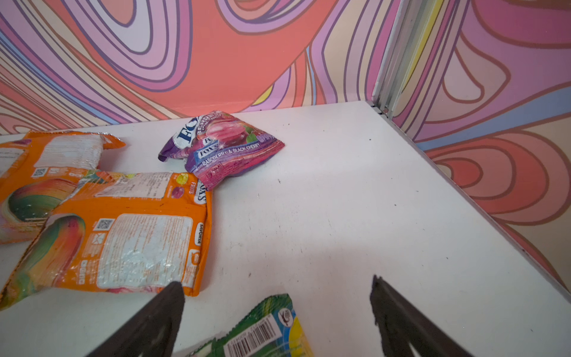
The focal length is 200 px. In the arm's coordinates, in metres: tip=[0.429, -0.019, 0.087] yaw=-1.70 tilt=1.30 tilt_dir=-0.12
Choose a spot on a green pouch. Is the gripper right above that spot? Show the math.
Green pouch: pixel (265, 333)
Going straight down, the gripper lands at: (275, 327)
Error right in the picture ≈ -0.007 m
Error up in the picture ≈ -0.004 m
Picture right, in the arm's axes = (cos(yaw), sin(yaw)) = (cos(-1.70), sin(-1.70)) = (-0.129, -0.992)
Picture up, in the arm's axes = (-sin(yaw), cos(yaw)) = (0.992, -0.129)
Move = error right × picture right + error up × picture up = -0.007 × (-0.129, -0.992) + (-0.004) × (0.992, -0.129) = (-0.003, 0.007) m
Target = tip + move = (0.429, -0.019) + (-0.003, 0.007) = (0.426, -0.012) m
Distance to move = √((-0.003)² + 0.007²) = 0.008 m
Lined up (within 0.02 m)? 0.008 < 0.02, so yes
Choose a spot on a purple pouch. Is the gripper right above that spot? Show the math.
Purple pouch: pixel (228, 148)
Going straight down, the gripper lands at: (275, 327)
Error right in the picture ≈ -0.052 m
Error up in the picture ≈ 0.163 m
Picture right, in the arm's axes = (cos(yaw), sin(yaw)) = (cos(-1.70), sin(-1.70)) = (-0.129, -0.992)
Picture up, in the arm's axes = (-sin(yaw), cos(yaw)) = (0.992, -0.129)
Move = error right × picture right + error up × picture up = -0.052 × (-0.129, -0.992) + 0.163 × (0.992, -0.129) = (0.168, 0.031) m
Target = tip + move = (0.429, -0.019) + (0.168, 0.031) = (0.597, 0.012) m
Distance to move = √(0.168² + 0.031²) = 0.171 m
Lined up (within 0.02 m)? 0.171 ≥ 0.02, so no
